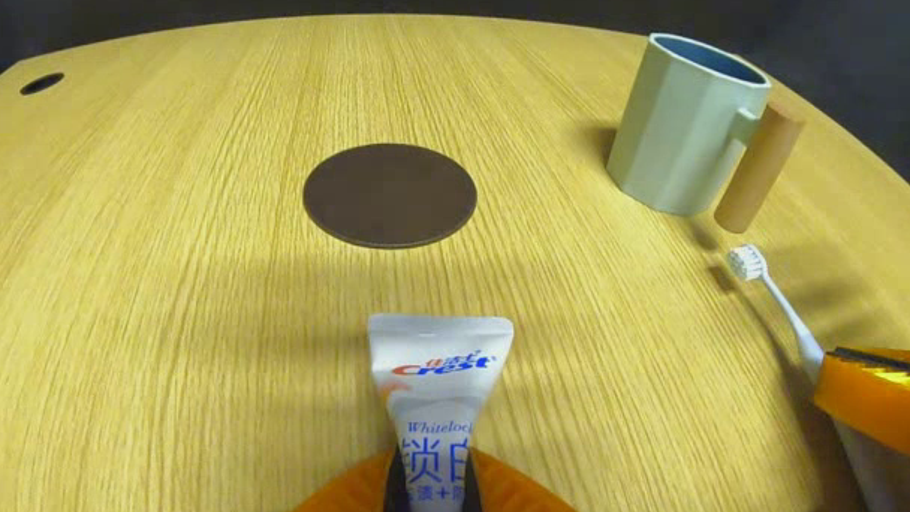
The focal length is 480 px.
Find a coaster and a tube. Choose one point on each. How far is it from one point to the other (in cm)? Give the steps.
Coaster: at (389, 196), depth ≈ 24.2 cm
Tube: at (434, 407), depth ≈ 13.8 cm
Offset in the image plane ≈ 8.9 cm
Depth offset = 24.2 − 13.8 = 10.4 cm
Straight-line distance = √(offset in the image plane² + depth offset²) = √(8.9² + 10.4²) = 13.7 cm
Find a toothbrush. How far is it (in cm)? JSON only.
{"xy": [779, 304], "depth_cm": 19.2}
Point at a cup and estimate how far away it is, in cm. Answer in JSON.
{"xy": [683, 122], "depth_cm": 21.6}
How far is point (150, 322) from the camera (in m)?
0.175
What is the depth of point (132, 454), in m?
0.133
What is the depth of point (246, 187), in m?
0.243
